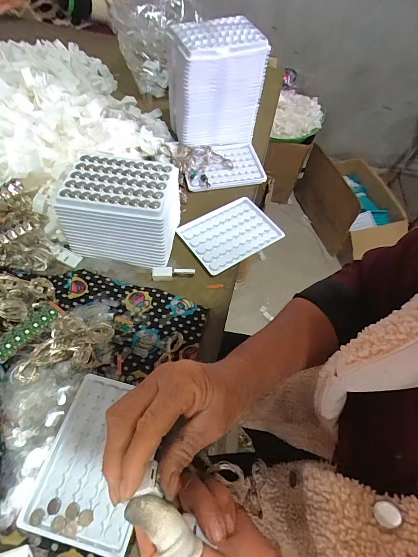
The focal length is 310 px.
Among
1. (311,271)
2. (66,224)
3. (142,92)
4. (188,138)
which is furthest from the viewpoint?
(311,271)

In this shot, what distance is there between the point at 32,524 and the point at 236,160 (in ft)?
1.712

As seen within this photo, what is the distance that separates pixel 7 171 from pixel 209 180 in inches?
10.83

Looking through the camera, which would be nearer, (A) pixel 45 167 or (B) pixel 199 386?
(B) pixel 199 386

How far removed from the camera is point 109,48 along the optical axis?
0.766 meters

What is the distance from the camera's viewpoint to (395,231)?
1206 millimetres

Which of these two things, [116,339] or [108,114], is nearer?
[116,339]

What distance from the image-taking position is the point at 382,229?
1.185 meters

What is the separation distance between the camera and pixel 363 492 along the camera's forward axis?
21.5 centimetres

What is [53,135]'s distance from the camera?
0.441 meters

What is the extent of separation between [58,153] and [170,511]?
1.440 feet

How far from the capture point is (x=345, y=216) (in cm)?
134.3

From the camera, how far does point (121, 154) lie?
1.527 ft

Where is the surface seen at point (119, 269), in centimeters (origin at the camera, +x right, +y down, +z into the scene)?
(-12.0, -1.2, 40.8)

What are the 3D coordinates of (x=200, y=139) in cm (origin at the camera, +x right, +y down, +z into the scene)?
(-1.4, -23.7, 52.2)

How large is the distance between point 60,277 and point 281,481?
36.0 cm

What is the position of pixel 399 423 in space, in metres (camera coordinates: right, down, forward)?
(0.144, 0.109, 0.232)

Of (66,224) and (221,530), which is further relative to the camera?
(66,224)

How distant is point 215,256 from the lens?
1.376 feet

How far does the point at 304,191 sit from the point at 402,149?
61.9 cm

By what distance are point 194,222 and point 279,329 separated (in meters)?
0.209

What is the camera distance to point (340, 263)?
4.184ft

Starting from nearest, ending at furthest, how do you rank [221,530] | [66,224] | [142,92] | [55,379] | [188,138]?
[221,530] < [55,379] < [66,224] < [188,138] < [142,92]
